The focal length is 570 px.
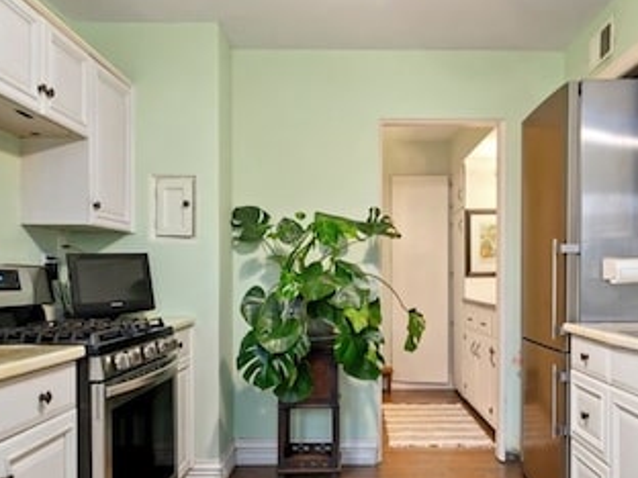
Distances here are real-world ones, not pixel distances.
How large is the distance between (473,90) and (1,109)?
2561mm

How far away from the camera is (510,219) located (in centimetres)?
348

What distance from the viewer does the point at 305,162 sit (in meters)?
3.57

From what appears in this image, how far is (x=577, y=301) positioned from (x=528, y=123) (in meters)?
1.13

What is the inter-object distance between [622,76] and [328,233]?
1640 mm

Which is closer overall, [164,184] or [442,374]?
[164,184]

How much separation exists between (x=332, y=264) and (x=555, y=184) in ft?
4.04

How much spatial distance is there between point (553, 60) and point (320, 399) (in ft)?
8.32

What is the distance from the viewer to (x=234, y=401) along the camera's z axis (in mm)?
3441

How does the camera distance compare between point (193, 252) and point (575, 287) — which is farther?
point (193, 252)

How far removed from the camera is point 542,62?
3558 millimetres

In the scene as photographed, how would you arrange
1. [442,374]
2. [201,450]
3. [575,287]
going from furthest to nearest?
[442,374] → [201,450] → [575,287]

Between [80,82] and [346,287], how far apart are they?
1603 mm

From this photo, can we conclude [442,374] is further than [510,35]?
Yes

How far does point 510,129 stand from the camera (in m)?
3.54

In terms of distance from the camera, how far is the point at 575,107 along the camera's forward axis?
98.5 inches

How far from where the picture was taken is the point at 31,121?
8.23ft

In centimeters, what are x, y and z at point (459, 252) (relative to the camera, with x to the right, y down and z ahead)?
(136, 14, 535)

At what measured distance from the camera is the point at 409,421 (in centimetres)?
431

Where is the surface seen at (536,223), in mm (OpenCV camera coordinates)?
(1151, -76, 2913)

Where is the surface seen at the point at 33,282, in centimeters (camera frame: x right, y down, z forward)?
(-131, 21, 273)

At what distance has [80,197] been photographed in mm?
2806

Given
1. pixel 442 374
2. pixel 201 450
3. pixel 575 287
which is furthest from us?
pixel 442 374
